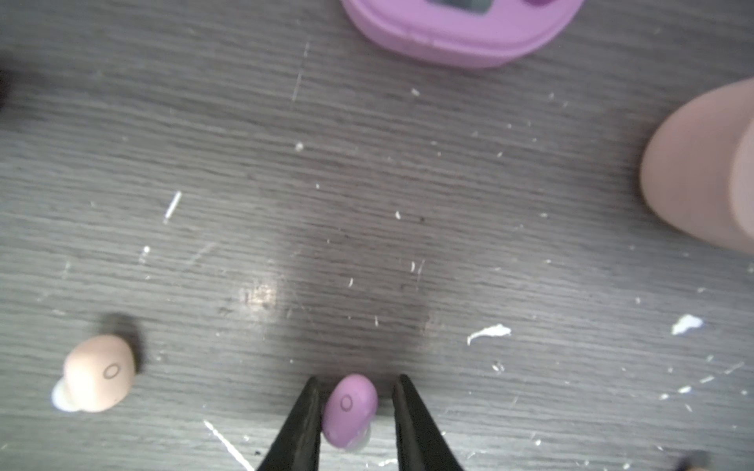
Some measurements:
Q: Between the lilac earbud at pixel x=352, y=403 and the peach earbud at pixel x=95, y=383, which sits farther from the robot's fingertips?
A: peach earbud
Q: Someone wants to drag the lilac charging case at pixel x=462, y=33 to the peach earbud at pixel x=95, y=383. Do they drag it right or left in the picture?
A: left
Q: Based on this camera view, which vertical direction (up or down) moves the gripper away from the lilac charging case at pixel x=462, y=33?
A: down
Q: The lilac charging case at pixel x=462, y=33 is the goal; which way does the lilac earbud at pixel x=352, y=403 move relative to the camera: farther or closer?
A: closer
